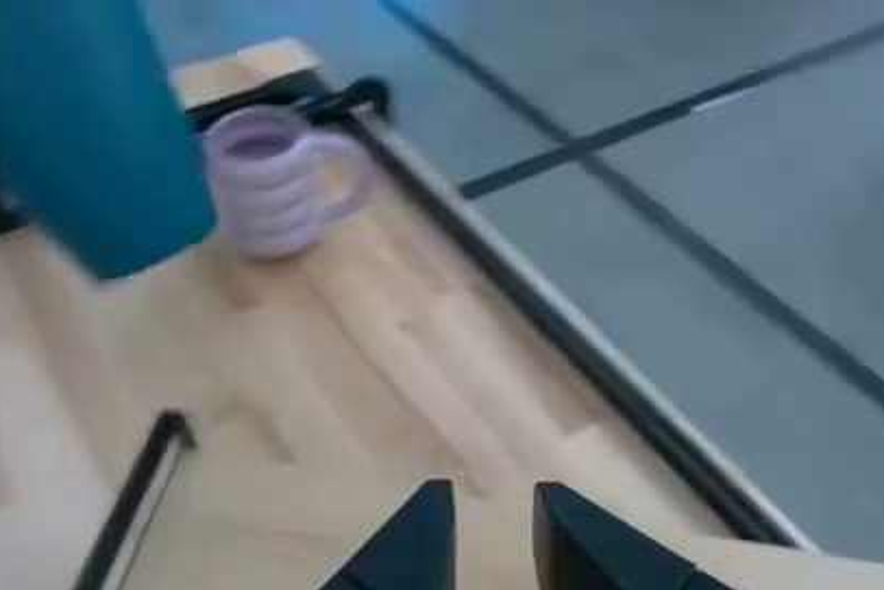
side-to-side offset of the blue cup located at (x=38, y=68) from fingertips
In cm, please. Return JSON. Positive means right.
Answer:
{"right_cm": -13.6}
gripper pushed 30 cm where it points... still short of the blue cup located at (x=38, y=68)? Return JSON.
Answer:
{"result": false}
